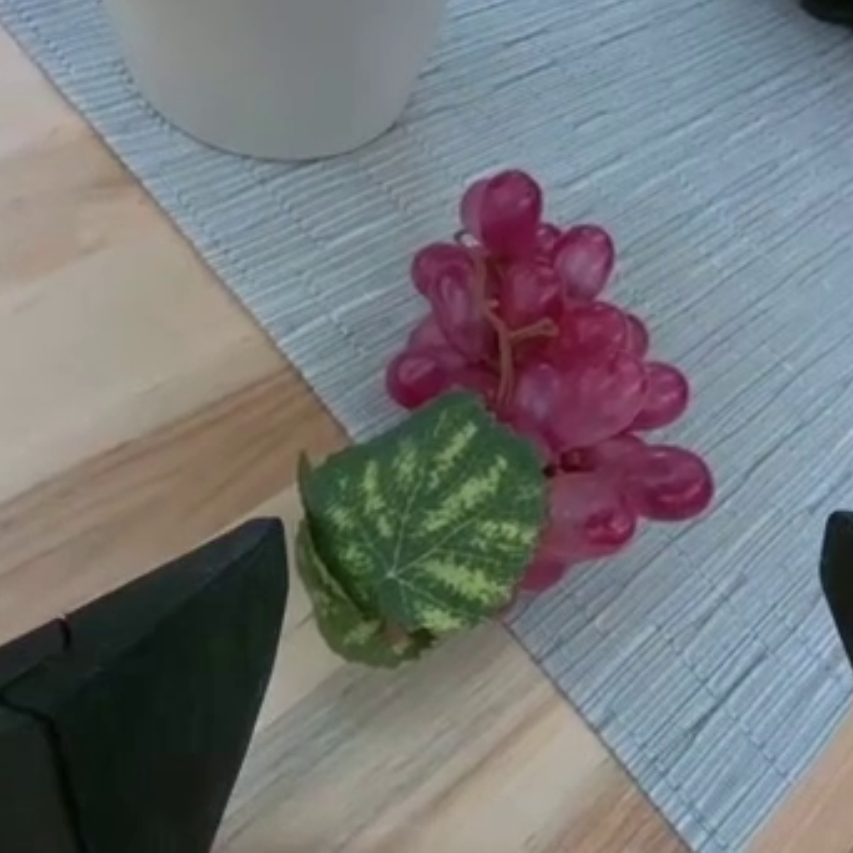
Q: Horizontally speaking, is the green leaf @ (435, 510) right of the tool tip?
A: no
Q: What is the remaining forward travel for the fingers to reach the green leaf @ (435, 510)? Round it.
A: 4 centimetres forward.
